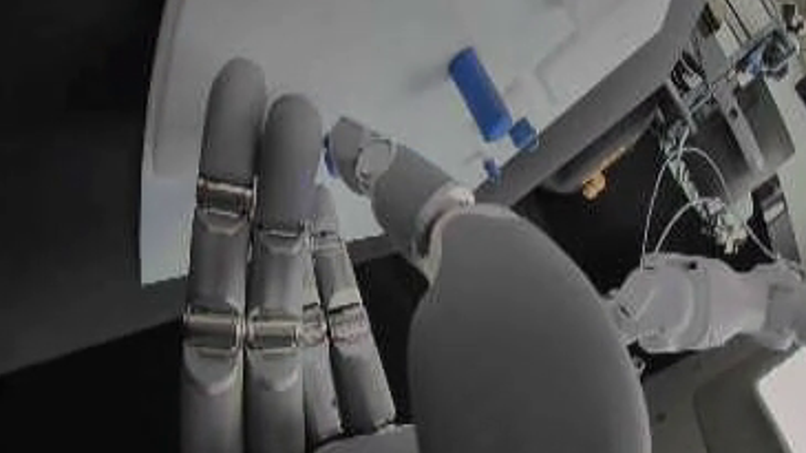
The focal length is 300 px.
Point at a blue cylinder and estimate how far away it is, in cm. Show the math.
Pixel: (471, 76)
Edge pixels: (459, 54), (502, 136)
Apparent size = sqrt((502 - 459)**2 + (136 - 54)**2) = 93 px
Real size ~ 3.8 cm
Distance = focal length * real size / apparent size = 300 * 3.8 / 93 = 12.3 cm
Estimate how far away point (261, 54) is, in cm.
8.3
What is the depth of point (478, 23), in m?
0.125
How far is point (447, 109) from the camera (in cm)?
18.1
